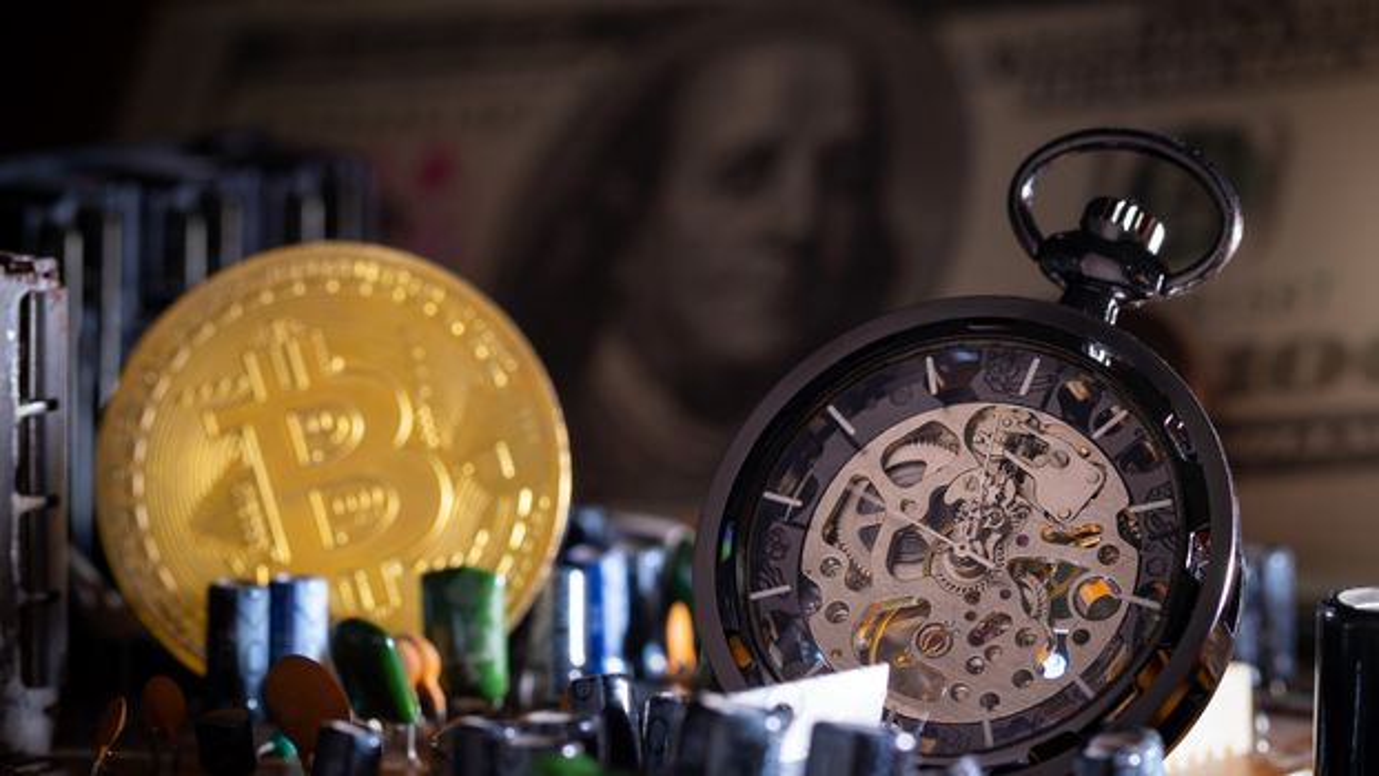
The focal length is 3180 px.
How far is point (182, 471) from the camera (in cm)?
28.3
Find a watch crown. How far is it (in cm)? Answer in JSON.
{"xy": [1122, 222], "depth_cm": 23.9}
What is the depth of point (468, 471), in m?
0.284
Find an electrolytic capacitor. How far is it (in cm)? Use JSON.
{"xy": [468, 632], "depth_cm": 27.1}
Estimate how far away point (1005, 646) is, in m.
0.234
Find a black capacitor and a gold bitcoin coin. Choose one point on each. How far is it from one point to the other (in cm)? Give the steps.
Black capacitor: pixel (236, 644), depth ≈ 26.9 cm
Gold bitcoin coin: pixel (329, 442), depth ≈ 28.5 cm
Offset across the image ≈ 1.8 cm
Depth offset = 28.5 - 26.9 = 1.6 cm
Distance = sqrt(offset across the image^2 + depth offset^2) = sqrt(1.8^2 + 1.6^2) = 2.4 cm
